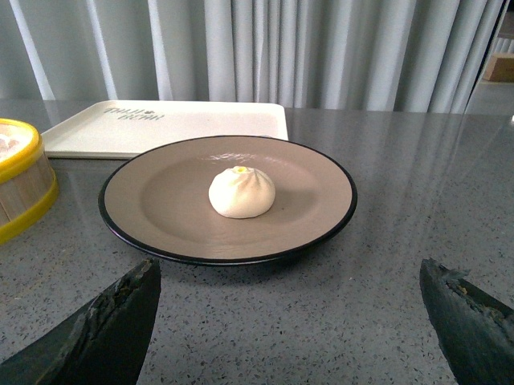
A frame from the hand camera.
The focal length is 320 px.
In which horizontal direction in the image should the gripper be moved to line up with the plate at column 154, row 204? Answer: left
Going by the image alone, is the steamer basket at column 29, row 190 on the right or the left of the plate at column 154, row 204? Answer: left
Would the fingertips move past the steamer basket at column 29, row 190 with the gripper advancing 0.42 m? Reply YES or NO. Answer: YES
